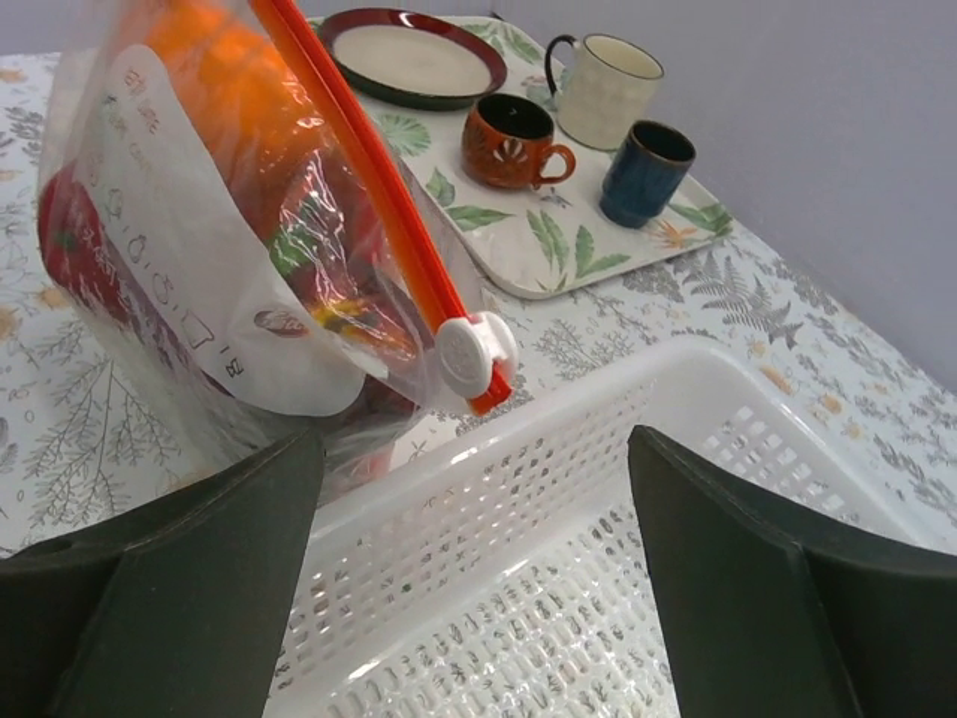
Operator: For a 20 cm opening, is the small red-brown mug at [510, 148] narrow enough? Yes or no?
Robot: Yes.
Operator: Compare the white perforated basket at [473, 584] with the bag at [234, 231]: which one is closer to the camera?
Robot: Of the white perforated basket at [473, 584] and the bag at [234, 231], the lower depth value goes to the bag.
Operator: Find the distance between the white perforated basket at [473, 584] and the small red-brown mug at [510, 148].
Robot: The white perforated basket at [473, 584] and the small red-brown mug at [510, 148] are 35.2 cm apart.
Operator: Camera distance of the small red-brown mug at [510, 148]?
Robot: From the viewpoint of this photo, the small red-brown mug at [510, 148] is 49.7 cm away.
